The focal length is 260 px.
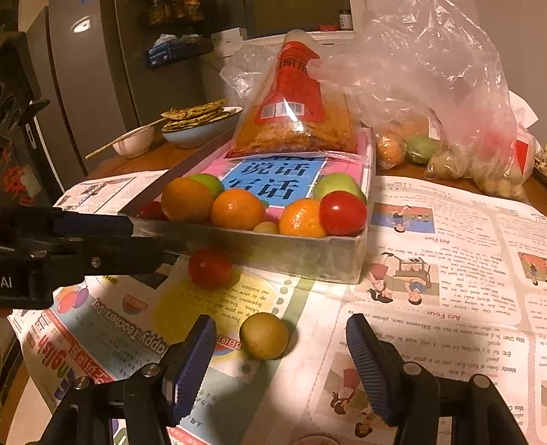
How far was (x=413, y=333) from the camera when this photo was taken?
12.5 cm

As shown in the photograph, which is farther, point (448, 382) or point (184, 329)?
point (184, 329)

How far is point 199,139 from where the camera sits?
1.520ft

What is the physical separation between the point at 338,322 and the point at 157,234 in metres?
0.164

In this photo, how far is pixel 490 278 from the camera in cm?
14.2

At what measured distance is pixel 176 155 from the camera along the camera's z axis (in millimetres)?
468

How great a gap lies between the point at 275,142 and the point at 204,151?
0.104 m

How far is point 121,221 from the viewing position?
15.9 centimetres

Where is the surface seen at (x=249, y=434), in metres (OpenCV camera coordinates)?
(-0.014, 0.104, 0.094)

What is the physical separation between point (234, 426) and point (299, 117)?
0.325 metres

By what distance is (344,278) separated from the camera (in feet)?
0.528

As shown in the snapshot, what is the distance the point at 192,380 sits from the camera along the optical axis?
7.6 centimetres

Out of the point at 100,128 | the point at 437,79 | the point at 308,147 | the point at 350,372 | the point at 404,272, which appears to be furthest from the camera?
the point at 100,128

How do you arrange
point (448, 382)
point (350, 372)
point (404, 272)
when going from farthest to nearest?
point (404, 272)
point (350, 372)
point (448, 382)

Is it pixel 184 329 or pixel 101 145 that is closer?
pixel 184 329

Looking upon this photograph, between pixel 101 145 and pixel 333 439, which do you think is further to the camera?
pixel 101 145

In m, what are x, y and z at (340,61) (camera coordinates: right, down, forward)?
(0.090, -0.231, 0.299)

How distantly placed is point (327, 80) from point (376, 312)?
31.1 centimetres

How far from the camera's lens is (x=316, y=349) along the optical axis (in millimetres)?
130

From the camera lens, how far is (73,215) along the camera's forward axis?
0.438 ft

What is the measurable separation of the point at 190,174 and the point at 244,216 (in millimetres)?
177

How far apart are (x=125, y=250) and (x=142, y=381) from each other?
6.3cm

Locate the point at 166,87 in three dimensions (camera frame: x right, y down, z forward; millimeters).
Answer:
(-511, -661, 1019)
